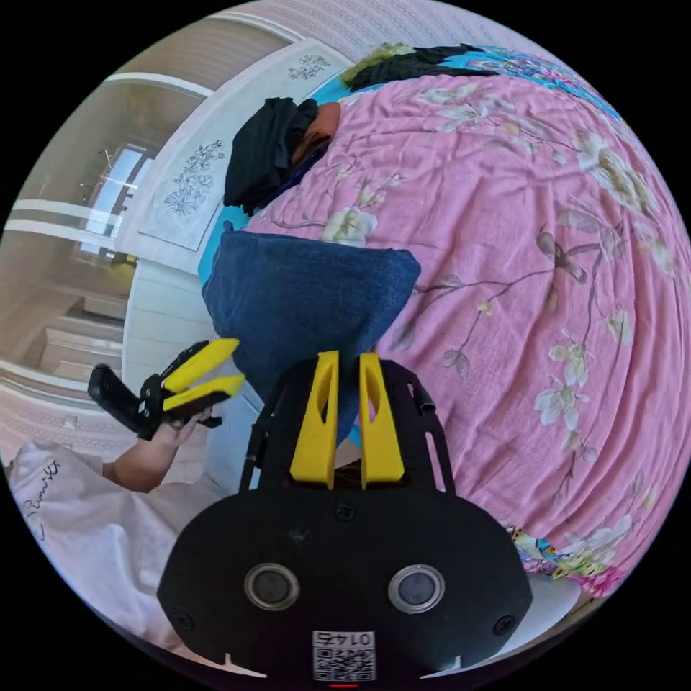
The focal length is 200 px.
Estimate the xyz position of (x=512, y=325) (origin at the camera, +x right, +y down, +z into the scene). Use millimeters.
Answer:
(148, -24, 141)

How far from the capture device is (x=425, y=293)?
0.192 m

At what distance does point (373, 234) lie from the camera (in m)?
0.237

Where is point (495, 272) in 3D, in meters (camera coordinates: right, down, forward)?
(0.144, -0.077, 0.153)

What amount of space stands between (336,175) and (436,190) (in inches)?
8.78

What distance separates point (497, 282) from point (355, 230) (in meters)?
0.197

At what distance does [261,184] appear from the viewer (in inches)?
15.05

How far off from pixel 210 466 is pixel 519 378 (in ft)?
1.698

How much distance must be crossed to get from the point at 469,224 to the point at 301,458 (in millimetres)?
252

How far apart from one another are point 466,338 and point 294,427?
16.6 cm

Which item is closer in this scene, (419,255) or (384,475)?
(384,475)

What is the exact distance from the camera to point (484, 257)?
6.26 inches

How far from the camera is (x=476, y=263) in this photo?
16.4cm

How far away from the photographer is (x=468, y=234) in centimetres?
16.8

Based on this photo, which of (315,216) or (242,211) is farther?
(242,211)

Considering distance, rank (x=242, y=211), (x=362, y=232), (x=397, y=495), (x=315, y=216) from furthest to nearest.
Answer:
(x=242, y=211), (x=315, y=216), (x=362, y=232), (x=397, y=495)

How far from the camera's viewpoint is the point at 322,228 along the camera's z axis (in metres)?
0.298

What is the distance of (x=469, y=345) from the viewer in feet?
0.537

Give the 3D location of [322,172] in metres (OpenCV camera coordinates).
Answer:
(-0.051, -0.403, 0.343)

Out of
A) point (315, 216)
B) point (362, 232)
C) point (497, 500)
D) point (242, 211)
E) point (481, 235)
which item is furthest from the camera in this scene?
point (242, 211)

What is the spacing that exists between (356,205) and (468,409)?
0.307m

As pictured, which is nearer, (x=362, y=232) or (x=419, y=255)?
(x=419, y=255)

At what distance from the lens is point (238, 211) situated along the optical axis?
685mm
